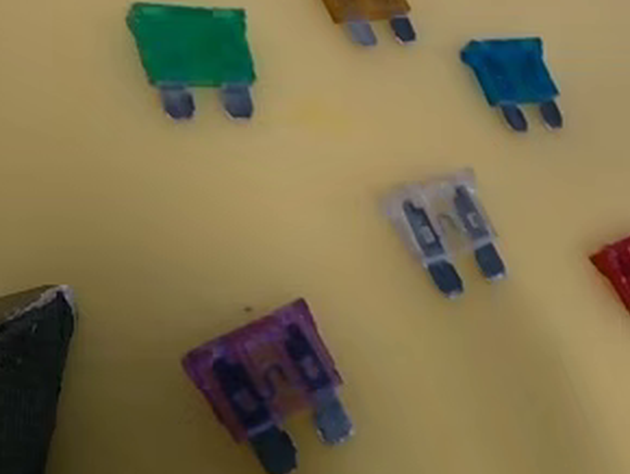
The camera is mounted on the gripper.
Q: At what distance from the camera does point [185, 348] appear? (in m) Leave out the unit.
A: 0.108
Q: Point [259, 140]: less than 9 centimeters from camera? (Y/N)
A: N
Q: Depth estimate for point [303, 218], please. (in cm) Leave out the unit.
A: 12.6
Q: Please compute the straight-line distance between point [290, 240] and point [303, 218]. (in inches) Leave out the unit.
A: 0.2
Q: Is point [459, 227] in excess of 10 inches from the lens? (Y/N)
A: N
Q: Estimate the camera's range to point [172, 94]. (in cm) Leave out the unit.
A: 12.5
